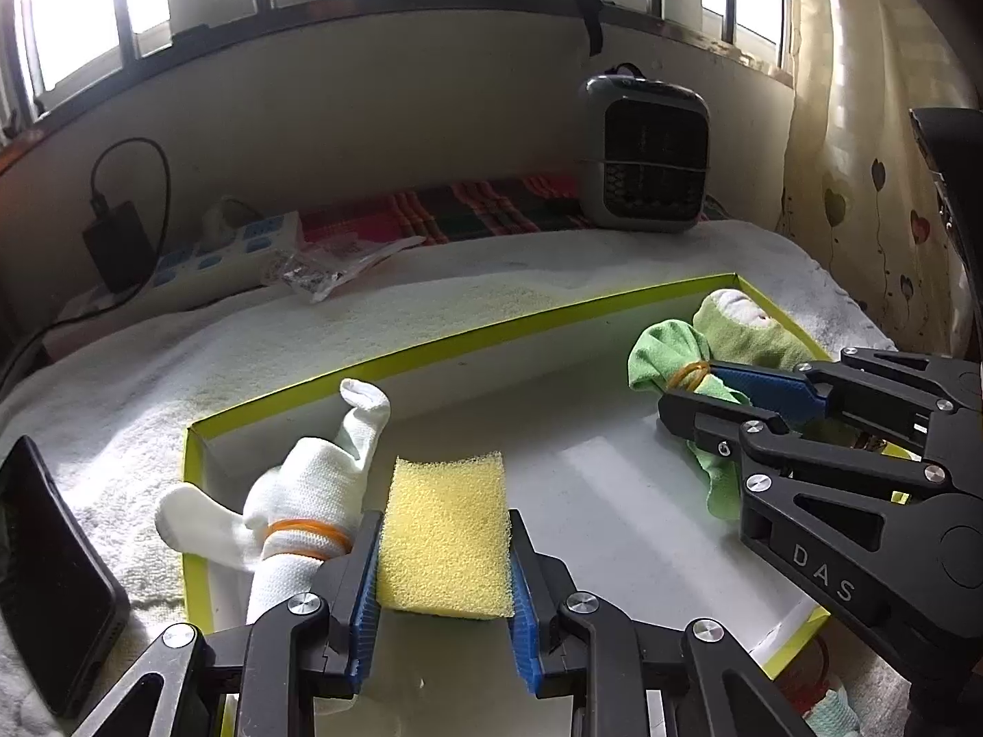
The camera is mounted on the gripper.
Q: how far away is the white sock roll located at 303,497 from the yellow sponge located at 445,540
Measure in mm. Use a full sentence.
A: The direct distance between the yellow sponge located at 445,540 and the white sock roll located at 303,497 works out to 42mm.
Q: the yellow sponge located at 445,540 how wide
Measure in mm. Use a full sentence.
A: For the yellow sponge located at 445,540, the width is 33mm.
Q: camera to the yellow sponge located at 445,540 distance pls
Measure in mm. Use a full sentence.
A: The camera is separated from the yellow sponge located at 445,540 by 103mm.
